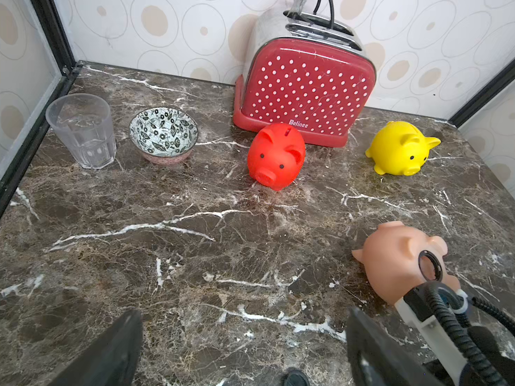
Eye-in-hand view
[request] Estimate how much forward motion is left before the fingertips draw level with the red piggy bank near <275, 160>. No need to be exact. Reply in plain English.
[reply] The red piggy bank near <275, 160> lies ahead of the gripper tips, along the gripper axis, by 31 centimetres.
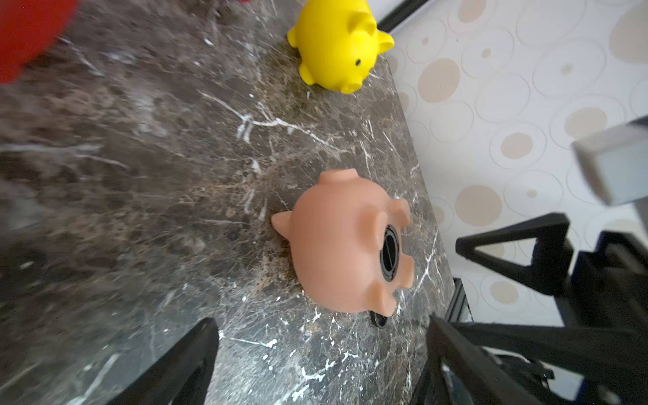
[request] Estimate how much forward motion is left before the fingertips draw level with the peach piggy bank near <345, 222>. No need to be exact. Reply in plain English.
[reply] The peach piggy bank near <345, 222> lies ahead of the gripper tips, along the gripper axis, by 8 centimetres.
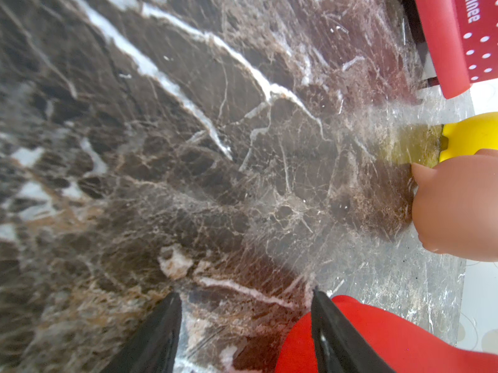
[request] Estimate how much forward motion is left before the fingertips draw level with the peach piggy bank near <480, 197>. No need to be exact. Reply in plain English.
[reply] The peach piggy bank near <480, 197> lies ahead of the gripper tips, along the gripper axis, by 12 centimetres.
